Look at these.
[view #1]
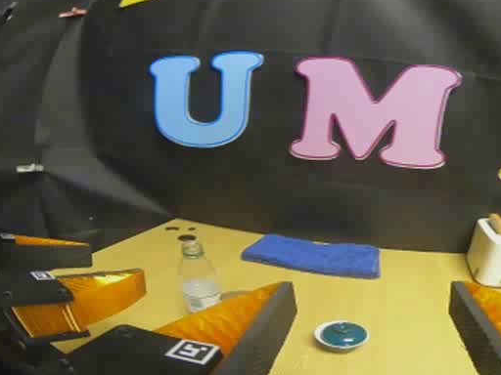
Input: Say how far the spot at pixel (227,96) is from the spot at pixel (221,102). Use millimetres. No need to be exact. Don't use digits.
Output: Twenty-five millimetres
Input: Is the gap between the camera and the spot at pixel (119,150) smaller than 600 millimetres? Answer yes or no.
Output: No
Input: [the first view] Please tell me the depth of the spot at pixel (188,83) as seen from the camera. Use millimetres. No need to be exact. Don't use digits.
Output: Seven hundred ninety-eight millimetres
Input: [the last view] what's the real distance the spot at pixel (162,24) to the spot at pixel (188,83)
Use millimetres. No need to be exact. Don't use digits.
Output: Two hundred forty-two millimetres
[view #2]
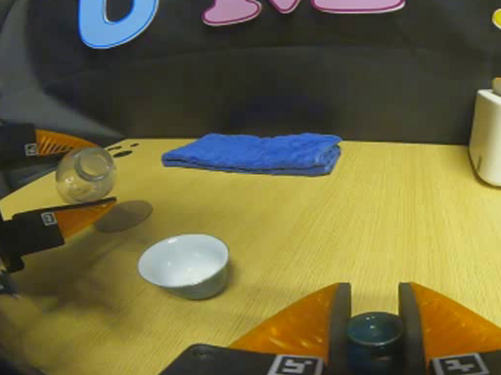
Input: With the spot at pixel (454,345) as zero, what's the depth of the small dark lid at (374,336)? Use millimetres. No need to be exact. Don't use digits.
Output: Twenty-three millimetres
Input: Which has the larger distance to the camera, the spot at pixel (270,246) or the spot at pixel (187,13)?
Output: The spot at pixel (187,13)
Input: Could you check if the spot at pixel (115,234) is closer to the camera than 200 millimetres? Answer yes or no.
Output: No
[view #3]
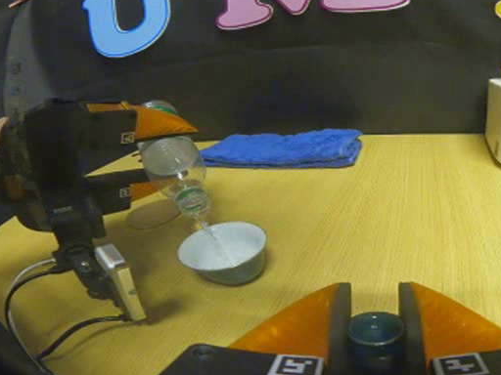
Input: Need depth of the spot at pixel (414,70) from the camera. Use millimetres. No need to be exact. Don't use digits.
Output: Four hundred eighty-six millimetres
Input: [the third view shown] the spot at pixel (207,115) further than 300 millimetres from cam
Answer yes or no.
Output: Yes
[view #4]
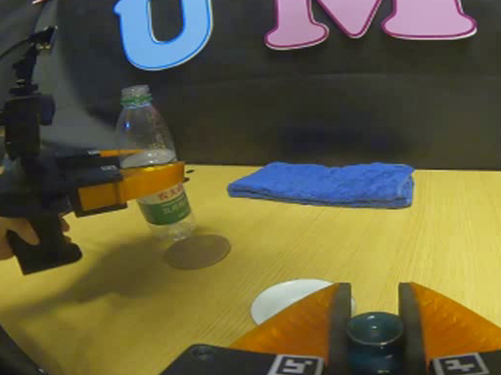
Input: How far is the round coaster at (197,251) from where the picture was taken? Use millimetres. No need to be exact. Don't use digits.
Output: Four hundred thirty millimetres
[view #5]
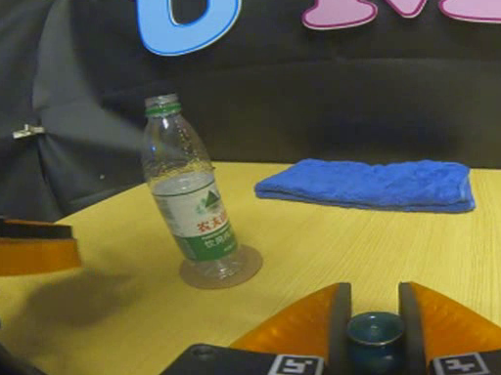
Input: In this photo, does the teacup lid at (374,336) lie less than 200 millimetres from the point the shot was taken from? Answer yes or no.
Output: Yes
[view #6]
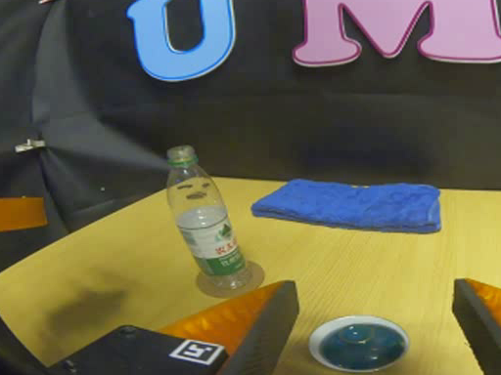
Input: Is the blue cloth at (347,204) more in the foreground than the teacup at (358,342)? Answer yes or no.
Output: No
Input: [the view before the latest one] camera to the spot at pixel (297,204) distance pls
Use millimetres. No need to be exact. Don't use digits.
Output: Four hundred sixty-six millimetres
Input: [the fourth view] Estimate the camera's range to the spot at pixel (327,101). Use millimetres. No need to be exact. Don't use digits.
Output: Five hundred sixty-one millimetres
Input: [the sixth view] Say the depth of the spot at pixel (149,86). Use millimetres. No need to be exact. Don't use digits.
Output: Seven hundred eighteen millimetres
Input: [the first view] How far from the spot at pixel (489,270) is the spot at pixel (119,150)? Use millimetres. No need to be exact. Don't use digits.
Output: One thousand ninety millimetres
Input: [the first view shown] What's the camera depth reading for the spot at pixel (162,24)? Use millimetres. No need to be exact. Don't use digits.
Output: Seven hundred eighty-seven millimetres
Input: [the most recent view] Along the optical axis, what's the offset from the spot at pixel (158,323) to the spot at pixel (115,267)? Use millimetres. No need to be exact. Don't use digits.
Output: One hundred forty-two millimetres
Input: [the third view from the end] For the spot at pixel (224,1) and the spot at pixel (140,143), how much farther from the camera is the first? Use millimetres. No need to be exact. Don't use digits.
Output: One hundred ninety-eight millimetres
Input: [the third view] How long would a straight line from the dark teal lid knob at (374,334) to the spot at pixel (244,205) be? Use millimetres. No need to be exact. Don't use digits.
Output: Three hundred fifty-one millimetres
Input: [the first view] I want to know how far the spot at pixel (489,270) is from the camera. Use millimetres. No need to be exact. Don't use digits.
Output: Five hundred ten millimetres
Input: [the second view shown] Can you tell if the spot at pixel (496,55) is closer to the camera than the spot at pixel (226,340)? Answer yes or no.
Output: No
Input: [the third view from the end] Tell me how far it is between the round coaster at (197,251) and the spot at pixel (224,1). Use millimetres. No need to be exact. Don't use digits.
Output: Five hundred twenty-five millimetres
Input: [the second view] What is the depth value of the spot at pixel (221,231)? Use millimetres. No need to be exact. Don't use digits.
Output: Three hundred eighty-one millimetres
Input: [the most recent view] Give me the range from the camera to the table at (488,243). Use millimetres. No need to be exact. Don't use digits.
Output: Three hundred forty-seven millimetres
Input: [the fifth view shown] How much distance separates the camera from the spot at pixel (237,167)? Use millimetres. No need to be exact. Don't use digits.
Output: Six hundred ninety millimetres
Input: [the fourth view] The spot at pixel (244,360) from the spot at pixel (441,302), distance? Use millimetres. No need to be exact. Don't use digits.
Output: Eighty-two millimetres
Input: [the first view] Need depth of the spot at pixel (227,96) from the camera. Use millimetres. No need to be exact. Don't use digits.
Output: Seven hundred sixty-nine millimetres
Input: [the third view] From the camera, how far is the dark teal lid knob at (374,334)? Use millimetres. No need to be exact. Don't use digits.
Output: Ninety-five millimetres
